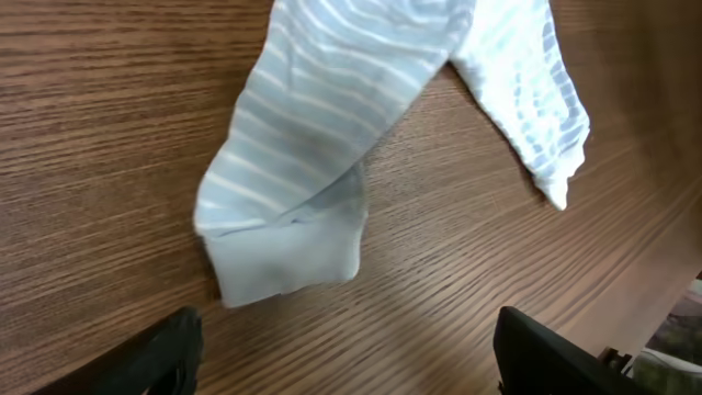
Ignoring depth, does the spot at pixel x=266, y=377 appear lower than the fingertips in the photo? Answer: yes
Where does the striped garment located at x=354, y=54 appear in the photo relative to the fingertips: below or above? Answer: above
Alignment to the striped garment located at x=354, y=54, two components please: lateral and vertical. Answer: right: 0 in, then up: 2 in
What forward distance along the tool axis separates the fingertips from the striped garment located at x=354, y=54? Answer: 4 in
